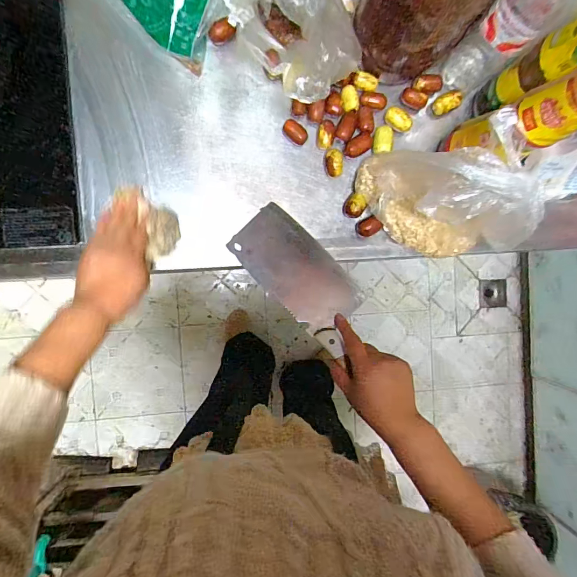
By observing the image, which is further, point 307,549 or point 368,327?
point 368,327

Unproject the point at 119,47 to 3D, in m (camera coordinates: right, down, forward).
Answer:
(-0.228, -0.326, 0.513)

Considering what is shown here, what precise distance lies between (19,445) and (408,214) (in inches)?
20.16

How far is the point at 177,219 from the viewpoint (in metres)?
0.539

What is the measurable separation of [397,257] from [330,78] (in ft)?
0.885

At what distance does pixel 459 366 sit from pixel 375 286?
1.408 feet

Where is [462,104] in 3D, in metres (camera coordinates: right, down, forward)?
(0.261, -0.277, 0.572)

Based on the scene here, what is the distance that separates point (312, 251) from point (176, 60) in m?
0.322

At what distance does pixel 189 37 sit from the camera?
1.641 ft

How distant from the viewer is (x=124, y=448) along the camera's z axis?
50.93 inches

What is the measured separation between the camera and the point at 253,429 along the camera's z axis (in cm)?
45.7

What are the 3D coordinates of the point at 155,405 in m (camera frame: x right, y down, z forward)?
(-0.451, 0.396, 1.292)

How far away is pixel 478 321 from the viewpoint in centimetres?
137.9

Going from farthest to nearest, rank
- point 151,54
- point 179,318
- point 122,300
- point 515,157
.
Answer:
point 179,318 > point 151,54 > point 122,300 > point 515,157

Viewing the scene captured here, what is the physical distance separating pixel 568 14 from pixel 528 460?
1.387 metres

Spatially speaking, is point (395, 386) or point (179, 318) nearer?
point (395, 386)

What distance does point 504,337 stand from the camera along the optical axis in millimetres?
1406

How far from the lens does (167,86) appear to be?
1.730ft

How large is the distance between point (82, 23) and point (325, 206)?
40.1cm

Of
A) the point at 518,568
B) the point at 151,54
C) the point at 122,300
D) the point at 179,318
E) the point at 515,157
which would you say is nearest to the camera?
the point at 518,568

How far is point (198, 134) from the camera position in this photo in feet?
1.750

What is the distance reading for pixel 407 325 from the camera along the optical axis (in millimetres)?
1371

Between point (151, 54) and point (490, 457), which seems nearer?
point (151, 54)
